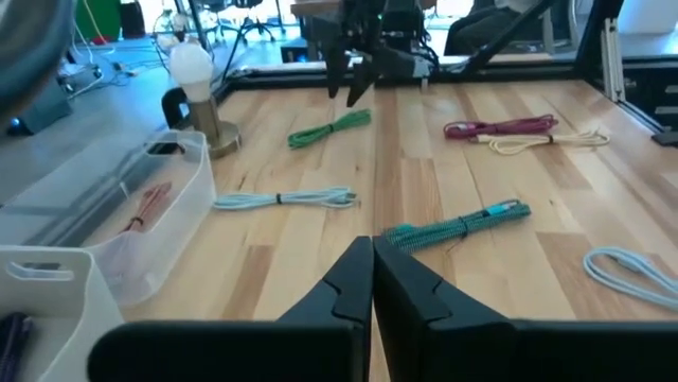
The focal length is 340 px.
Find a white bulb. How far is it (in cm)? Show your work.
Position in the image: (192, 67)
Endpoints: (191, 44), (191, 101)
Apparent size = 101 - 44 = 57 px
Real size ≈ 7.6 cm
Depth = focal length × real size / apparent size = 340 × 7.6 / 57 = 45.3 cm
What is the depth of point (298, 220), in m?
0.391
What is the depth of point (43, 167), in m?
2.366
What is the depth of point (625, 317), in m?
0.266
